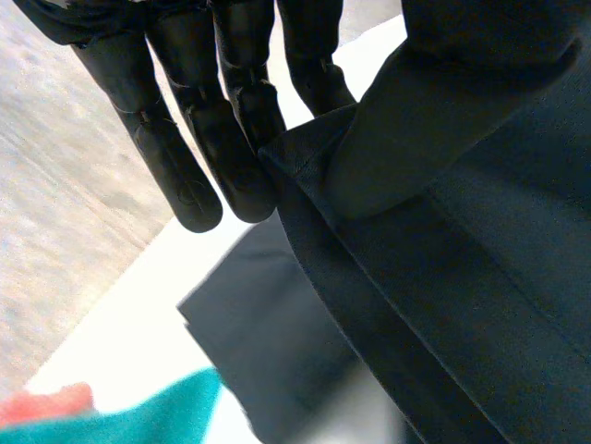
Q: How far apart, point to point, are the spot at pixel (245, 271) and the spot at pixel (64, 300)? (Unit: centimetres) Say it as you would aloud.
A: forty centimetres
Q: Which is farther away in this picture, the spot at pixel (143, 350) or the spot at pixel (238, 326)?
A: the spot at pixel (143, 350)
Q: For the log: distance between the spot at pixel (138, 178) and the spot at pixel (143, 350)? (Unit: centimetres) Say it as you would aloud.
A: thirty-seven centimetres
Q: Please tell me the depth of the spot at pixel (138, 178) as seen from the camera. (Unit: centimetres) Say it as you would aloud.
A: sixty-nine centimetres
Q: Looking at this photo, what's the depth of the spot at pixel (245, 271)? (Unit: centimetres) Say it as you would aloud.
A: forty-two centimetres
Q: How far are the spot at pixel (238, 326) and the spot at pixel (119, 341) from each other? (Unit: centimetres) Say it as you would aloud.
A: twenty-three centimetres
